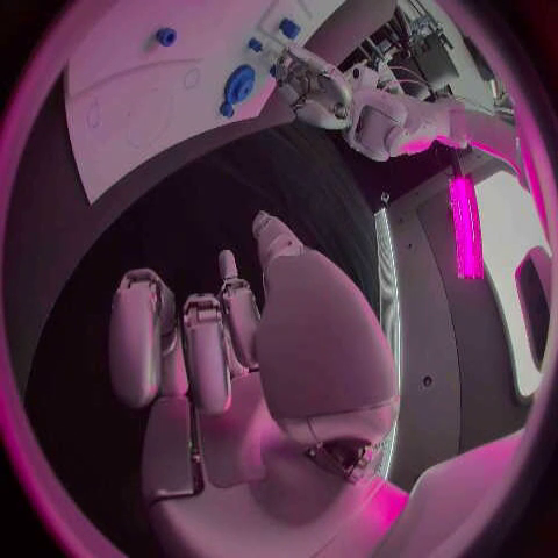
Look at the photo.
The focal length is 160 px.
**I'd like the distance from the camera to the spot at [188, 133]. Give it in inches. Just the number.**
7.3

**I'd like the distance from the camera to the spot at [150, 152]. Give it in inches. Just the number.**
5.7

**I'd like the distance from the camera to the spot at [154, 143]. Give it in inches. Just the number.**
5.5

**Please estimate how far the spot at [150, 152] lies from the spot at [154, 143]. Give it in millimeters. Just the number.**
12

